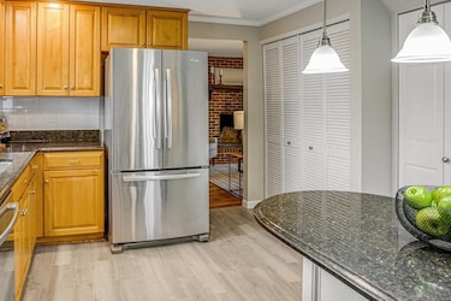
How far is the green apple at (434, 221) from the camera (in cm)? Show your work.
Opposite edges: (415, 225), (448, 225)
Actual span ≈ 9.3 cm
Apparent span = 448 − 415 = 33 px
Focal length ≈ 360 px
Distance from the camera = focal length × actual span / apparent span = 360 × 9.3 / 33 = 101.5 cm
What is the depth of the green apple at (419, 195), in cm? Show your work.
Opposite edges: (403, 195), (431, 195)
Actual span ≈ 8.4 cm
Apparent span = 431 − 403 = 28 px
Distance from the camera = focal length × actual span / apparent span = 360 × 8.4 / 28 = 108.0 cm
